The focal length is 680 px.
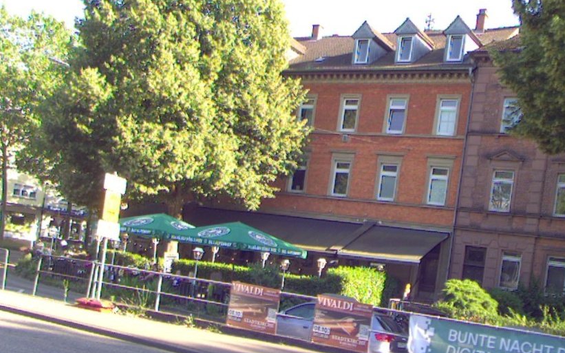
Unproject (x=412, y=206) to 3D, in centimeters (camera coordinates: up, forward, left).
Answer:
(-148, 3454, -667)

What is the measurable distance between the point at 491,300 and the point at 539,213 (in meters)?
5.19

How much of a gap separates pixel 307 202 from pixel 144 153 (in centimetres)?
1084

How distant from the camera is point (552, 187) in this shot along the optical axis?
31.0 meters

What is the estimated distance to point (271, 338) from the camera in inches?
497

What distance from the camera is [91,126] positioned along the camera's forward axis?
31887 millimetres

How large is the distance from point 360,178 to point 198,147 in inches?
385

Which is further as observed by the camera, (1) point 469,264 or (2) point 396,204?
(2) point 396,204

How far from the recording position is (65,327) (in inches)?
482

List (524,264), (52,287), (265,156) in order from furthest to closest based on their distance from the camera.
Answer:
(265,156) → (524,264) → (52,287)

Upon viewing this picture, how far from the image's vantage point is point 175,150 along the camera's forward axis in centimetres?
3075

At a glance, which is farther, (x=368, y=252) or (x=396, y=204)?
(x=396, y=204)

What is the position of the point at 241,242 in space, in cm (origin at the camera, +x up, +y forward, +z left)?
(-229, 2431, 144)

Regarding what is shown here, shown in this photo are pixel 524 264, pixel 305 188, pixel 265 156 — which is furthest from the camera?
pixel 305 188

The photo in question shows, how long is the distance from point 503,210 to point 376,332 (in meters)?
22.4

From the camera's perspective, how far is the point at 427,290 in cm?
3424

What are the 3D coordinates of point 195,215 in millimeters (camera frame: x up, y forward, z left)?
(-2250, 40862, 5116)

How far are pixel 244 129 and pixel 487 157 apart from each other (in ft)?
39.6

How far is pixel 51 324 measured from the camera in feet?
41.0

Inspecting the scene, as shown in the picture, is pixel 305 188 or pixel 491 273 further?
pixel 305 188

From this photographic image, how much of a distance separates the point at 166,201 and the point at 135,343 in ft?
84.0

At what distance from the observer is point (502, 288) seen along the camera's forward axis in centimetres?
3119

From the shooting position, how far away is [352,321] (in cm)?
1192
